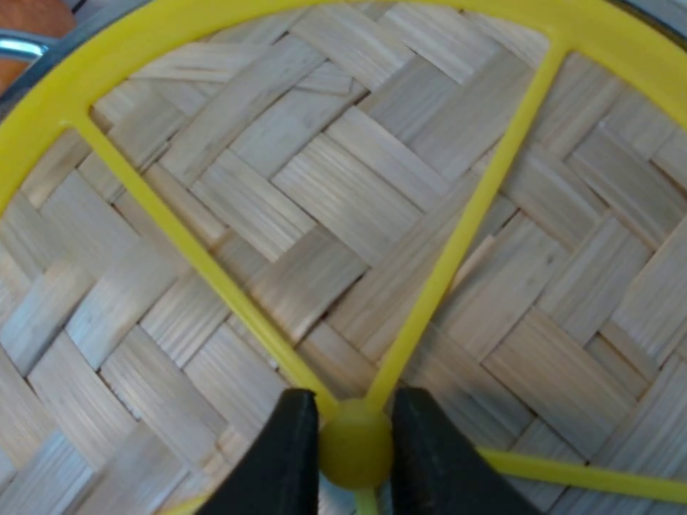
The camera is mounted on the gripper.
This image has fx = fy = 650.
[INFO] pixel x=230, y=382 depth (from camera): 13.7 cm
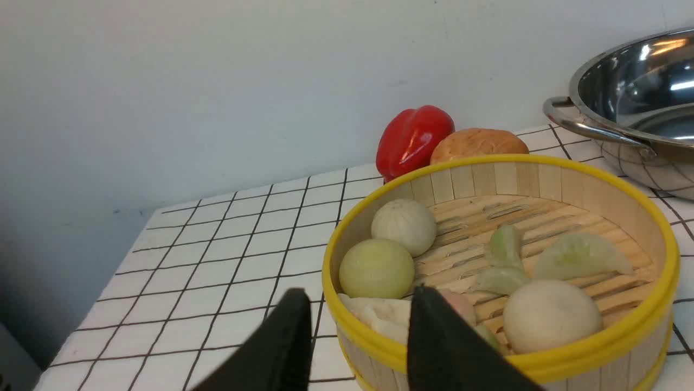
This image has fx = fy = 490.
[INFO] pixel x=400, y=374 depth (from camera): 26.2 cm
